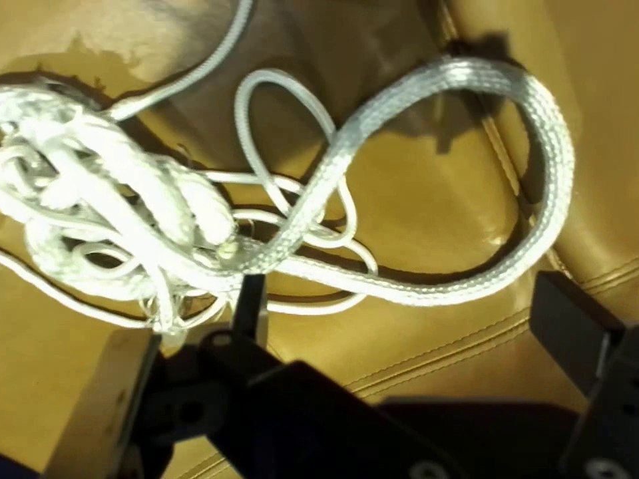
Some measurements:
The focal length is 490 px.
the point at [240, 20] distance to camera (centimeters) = 22.8
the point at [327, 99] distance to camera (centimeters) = 25.3
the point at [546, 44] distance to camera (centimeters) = 24.7
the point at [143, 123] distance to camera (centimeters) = 25.4
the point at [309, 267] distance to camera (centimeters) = 30.1
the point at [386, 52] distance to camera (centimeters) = 24.2
